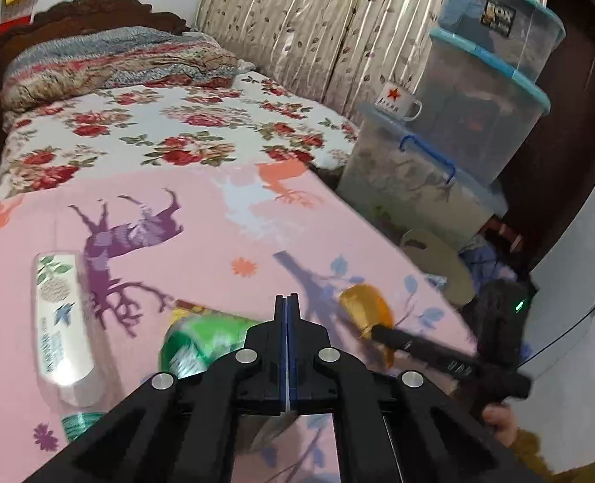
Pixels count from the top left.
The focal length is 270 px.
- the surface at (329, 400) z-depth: 2.7 inches
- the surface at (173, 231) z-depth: 13.0 inches
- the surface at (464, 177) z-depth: 20.3 inches
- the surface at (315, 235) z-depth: 17.0 inches
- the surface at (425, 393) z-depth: 2.5 inches
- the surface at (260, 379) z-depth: 3.0 inches
